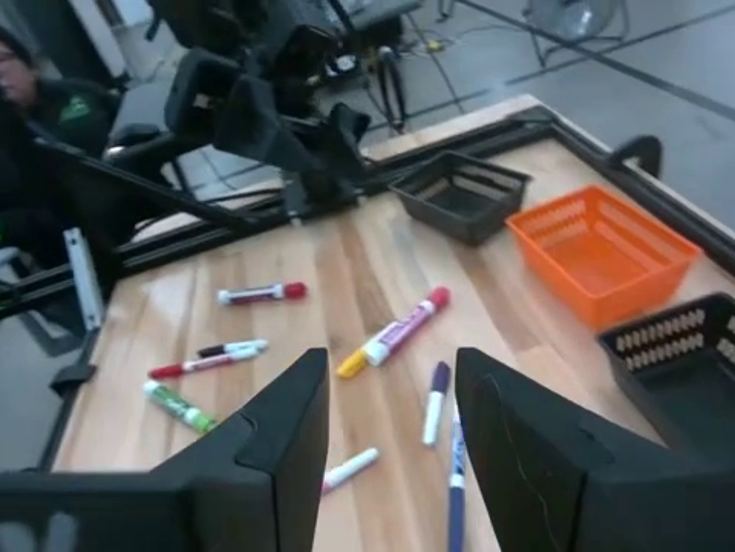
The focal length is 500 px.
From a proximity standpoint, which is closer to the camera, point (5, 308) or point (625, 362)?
point (625, 362)

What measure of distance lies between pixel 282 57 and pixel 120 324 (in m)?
0.474

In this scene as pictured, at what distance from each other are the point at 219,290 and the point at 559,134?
0.551m

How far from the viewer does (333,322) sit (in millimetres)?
580

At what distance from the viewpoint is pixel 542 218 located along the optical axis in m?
0.565

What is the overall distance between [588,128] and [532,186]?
200.7 cm

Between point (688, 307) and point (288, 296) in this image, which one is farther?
point (288, 296)

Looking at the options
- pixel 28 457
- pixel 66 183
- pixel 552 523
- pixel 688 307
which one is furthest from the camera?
pixel 28 457

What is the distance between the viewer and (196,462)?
60 millimetres

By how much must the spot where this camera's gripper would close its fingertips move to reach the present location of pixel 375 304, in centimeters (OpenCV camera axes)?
(0.4, 1.4, 47.8)

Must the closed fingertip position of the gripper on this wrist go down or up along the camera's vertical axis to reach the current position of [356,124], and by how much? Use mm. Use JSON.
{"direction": "up", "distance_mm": 152}

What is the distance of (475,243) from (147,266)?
0.509m

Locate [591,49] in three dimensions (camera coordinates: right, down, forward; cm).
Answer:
(137.2, -138.6, 310.6)

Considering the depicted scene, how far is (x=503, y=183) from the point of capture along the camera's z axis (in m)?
0.650

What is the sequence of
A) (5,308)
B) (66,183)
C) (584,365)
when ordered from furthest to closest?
(5,308) → (66,183) → (584,365)

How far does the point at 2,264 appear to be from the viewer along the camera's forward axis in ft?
3.723

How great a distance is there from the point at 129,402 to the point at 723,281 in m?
0.637

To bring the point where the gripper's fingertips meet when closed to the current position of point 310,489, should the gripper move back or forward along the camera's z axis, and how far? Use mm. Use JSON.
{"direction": "back", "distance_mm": 28}

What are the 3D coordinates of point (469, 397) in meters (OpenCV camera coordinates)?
(0.020, 0.024, 0.098)

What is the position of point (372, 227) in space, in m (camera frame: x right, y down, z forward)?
(0.007, -0.069, 0.712)

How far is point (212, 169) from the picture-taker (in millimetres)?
1133

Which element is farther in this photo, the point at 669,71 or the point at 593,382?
the point at 669,71

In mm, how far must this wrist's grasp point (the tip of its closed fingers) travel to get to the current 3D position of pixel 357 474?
352

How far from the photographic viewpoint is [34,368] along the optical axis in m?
2.049

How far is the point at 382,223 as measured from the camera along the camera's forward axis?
0.713 metres

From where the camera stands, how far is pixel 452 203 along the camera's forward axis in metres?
0.708

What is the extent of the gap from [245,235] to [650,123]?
2235 millimetres
